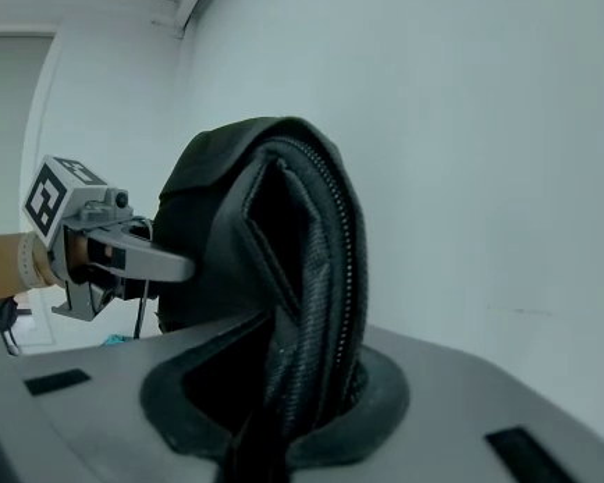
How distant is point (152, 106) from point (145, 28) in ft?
2.20

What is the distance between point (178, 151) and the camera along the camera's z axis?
3.564ft

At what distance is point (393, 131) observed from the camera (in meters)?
0.32

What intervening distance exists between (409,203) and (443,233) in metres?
0.07

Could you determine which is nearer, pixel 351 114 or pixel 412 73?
pixel 412 73

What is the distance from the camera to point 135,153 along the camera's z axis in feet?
3.33

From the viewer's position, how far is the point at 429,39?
232mm

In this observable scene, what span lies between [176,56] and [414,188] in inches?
71.46

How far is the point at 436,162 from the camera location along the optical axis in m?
0.28

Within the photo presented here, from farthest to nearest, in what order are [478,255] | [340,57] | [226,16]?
[226,16]
[340,57]
[478,255]

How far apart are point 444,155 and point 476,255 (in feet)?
0.51

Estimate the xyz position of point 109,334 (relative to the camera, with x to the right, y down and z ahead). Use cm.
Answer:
(-121.1, 66.7, 103.3)

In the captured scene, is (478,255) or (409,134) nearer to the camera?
(478,255)

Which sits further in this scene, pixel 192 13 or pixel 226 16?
pixel 192 13

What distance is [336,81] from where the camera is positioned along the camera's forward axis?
0.38m

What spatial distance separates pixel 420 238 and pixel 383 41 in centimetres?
38.1

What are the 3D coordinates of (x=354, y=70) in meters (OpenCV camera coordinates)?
(0.117, -0.348, 0.343)

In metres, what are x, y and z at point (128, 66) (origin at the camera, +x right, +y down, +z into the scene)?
(-1.155, -1.114, 0.820)

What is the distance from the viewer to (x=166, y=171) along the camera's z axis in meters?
1.18

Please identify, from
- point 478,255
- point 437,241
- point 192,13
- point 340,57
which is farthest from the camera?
point 192,13

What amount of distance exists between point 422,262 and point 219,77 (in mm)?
1061

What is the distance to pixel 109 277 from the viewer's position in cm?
17.4

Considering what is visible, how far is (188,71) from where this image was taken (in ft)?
3.33
